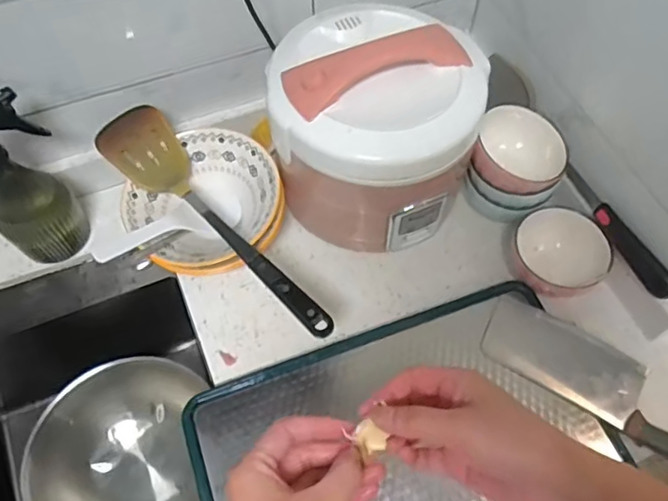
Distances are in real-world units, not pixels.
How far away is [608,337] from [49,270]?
69.4 cm

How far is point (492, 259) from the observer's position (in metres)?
0.730

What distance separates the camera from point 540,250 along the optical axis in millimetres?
713

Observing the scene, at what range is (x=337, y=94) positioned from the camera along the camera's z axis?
0.554 metres

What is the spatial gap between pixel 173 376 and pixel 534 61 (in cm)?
63.0

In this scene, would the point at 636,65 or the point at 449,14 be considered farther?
the point at 449,14

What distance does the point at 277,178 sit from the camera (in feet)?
2.181

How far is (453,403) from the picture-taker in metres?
0.382

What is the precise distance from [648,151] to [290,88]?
38.2 centimetres

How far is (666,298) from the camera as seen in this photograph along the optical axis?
620 mm

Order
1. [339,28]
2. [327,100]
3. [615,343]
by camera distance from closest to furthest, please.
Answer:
[327,100]
[339,28]
[615,343]

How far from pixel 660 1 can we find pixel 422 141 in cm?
25.5

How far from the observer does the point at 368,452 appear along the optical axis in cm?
37.8

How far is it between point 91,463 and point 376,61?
0.606 m

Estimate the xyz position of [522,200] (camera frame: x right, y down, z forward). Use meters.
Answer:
(0.229, -0.060, 0.685)

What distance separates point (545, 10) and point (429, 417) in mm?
523

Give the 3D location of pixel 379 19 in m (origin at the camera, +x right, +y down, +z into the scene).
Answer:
(0.050, -0.251, 0.622)

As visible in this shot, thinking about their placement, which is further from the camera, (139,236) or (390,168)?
(139,236)

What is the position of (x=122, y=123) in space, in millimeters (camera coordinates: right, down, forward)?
(-246, -148, 681)

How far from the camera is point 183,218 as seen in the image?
65.6cm

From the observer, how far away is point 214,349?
2.187ft

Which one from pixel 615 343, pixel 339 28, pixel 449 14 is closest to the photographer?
pixel 339 28
